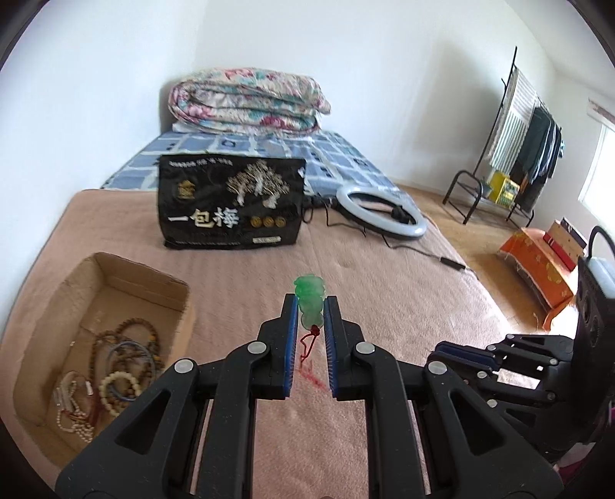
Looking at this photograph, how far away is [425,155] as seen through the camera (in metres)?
1.764

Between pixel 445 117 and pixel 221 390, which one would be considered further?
pixel 445 117

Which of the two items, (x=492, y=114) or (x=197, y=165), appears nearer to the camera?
(x=197, y=165)

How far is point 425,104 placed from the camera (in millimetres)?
1465

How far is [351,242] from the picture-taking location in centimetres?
47.6

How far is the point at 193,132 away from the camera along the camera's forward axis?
0.896m

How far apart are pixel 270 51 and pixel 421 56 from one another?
3.603 ft

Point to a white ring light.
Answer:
(381,211)

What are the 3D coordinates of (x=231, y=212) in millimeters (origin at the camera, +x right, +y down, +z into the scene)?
(-121, -47, 358)

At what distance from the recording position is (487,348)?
0.433ft

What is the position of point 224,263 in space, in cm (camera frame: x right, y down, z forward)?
(-13.1, 3.3, 35.4)

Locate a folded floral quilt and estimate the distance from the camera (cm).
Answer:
[250, 100], 89.1 cm

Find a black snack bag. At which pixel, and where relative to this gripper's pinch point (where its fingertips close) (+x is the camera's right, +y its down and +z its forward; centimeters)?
[231, 204], offset (-12.1, -9.5, 22.5)

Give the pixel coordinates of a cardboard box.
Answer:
(58, 307)

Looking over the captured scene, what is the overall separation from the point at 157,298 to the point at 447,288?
1.669ft

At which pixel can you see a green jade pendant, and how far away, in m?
(310, 301), 0.120 m

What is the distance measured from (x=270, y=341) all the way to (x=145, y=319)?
245 millimetres

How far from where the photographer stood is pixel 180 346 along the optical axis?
0.639 feet

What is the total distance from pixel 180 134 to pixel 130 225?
0.718m

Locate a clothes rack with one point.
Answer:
[511,154]

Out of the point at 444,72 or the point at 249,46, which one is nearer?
the point at 249,46

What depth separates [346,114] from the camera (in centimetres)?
145.3

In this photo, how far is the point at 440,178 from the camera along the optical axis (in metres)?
1.936
